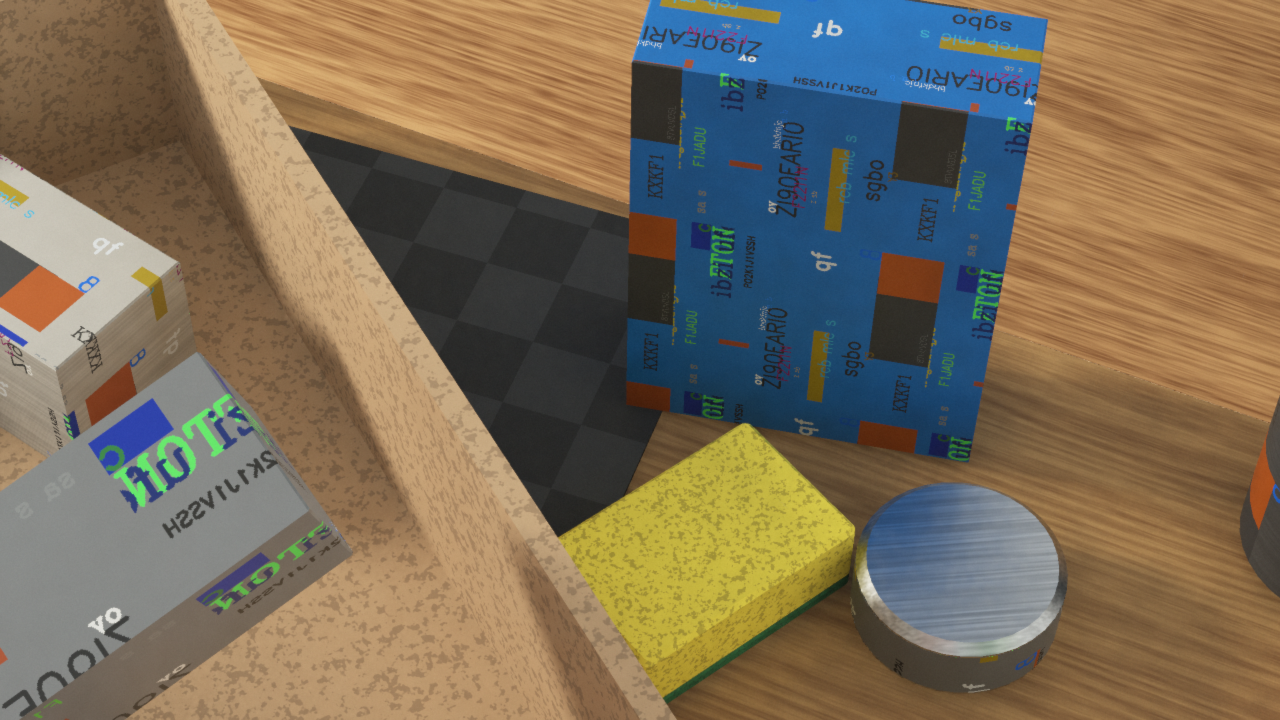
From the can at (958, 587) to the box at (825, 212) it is 158 mm.
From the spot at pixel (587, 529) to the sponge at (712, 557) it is 51 mm.
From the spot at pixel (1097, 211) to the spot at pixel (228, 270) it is 1136 mm.
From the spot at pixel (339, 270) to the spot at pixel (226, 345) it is 129 mm.
